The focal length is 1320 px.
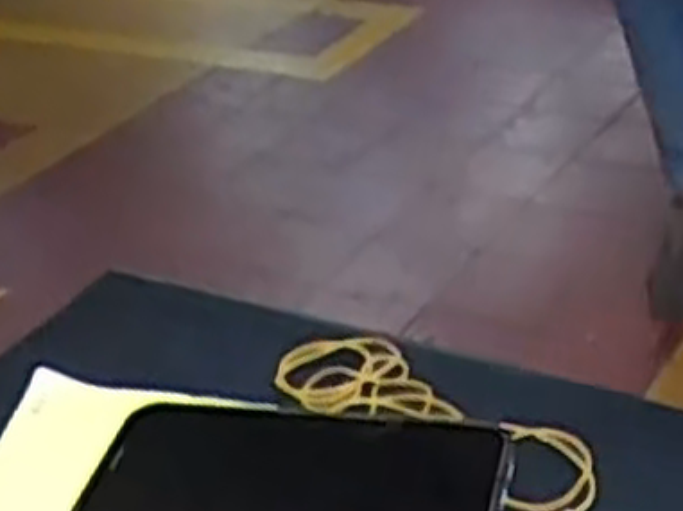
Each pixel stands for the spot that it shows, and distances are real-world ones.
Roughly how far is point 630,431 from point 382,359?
115 millimetres

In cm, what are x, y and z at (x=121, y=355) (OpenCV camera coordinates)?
(-9.6, 4.4, 58.1)

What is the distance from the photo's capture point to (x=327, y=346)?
1.899ft

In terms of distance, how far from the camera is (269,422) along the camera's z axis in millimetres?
538

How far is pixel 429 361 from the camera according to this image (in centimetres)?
55.8

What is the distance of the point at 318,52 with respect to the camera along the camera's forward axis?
112.35 inches

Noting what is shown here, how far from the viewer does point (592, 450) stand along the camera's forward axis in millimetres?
499

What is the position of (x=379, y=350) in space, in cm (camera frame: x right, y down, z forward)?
(1.6, 4.1, 57.3)

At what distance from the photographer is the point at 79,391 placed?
1.887ft

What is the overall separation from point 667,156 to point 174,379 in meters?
1.46

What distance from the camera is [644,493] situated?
0.48 m

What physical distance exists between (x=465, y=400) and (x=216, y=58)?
7.769 feet

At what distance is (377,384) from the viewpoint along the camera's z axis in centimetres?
54.8

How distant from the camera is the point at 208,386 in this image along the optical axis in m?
0.56

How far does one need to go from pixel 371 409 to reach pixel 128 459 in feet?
0.32

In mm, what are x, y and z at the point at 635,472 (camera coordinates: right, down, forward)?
(110, 81, 488)
